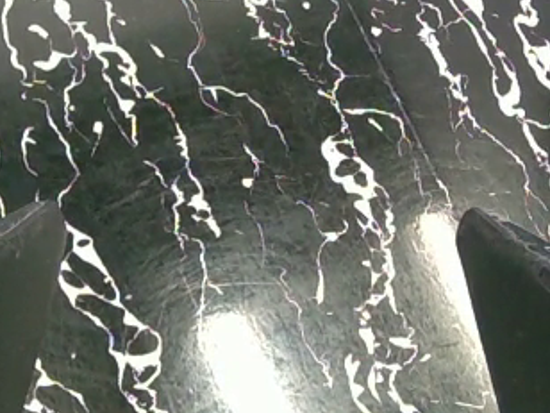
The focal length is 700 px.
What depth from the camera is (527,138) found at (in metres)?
0.455

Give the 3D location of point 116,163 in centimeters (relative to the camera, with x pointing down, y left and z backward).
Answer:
(-2.4, 8.8, -38.7)

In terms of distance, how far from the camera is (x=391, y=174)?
1.397ft

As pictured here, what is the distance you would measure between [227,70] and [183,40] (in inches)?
1.29

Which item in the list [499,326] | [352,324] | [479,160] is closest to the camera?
[499,326]

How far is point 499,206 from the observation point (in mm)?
438

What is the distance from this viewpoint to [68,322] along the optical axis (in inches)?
14.30

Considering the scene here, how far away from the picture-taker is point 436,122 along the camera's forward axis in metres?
0.441

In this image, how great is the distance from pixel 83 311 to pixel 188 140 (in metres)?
0.110

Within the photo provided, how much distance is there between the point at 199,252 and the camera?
38.7cm

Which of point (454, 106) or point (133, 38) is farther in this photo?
point (454, 106)

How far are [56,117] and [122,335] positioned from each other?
125 millimetres

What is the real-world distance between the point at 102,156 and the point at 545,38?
31.3cm

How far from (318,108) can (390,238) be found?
0.089m

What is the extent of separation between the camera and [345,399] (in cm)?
38.8

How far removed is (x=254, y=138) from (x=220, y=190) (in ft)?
0.125

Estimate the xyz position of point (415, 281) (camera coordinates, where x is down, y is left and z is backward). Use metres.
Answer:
(0.043, -0.082, -0.414)

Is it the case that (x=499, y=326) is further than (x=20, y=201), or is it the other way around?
(x=20, y=201)

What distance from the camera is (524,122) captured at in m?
0.457

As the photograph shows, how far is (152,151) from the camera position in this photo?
394mm

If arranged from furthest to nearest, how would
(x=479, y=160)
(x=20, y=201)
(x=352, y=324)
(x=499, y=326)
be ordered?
1. (x=479, y=160)
2. (x=352, y=324)
3. (x=20, y=201)
4. (x=499, y=326)

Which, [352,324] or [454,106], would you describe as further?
[454,106]

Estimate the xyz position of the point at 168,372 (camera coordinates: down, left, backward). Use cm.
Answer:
(8.5, 5.5, -36.9)
